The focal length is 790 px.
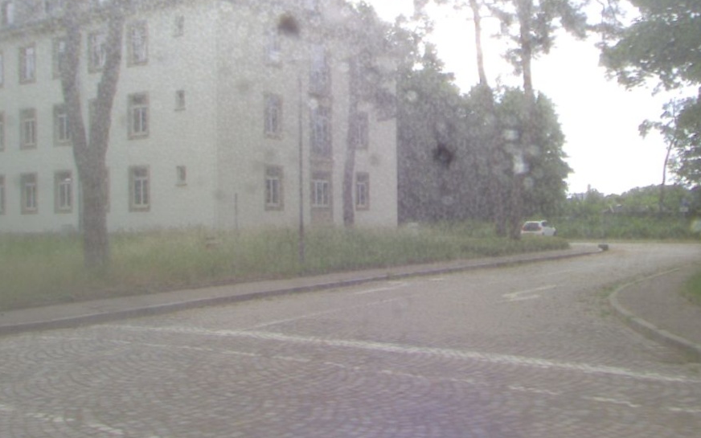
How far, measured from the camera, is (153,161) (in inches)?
1558

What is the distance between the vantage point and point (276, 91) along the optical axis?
40.8 metres

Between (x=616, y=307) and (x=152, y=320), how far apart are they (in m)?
7.72

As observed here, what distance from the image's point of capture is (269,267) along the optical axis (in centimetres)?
2011

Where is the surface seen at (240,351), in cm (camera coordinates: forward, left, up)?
(914, 126, -147)

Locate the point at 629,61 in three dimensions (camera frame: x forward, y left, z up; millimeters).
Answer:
(15410, -5505, 2988)

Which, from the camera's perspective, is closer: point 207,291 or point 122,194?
point 207,291

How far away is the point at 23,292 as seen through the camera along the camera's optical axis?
14.7 meters

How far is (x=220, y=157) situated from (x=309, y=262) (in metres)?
17.3

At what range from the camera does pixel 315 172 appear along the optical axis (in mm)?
43873

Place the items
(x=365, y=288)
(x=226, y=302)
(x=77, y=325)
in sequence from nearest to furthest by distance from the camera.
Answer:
1. (x=77, y=325)
2. (x=226, y=302)
3. (x=365, y=288)

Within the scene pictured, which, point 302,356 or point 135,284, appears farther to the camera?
point 135,284

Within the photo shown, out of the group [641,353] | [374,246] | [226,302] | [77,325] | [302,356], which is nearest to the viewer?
[302,356]

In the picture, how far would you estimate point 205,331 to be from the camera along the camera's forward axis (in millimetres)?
11153

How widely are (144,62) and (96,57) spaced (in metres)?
3.95

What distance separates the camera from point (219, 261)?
19148mm

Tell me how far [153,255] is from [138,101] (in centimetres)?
2418

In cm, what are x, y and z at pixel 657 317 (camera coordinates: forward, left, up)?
(1169, -462, -143)

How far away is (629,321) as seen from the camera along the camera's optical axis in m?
11.8

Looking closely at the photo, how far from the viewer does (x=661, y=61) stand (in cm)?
1473

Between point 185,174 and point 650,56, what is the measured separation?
91.4 feet

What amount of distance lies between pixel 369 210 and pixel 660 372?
40.1m
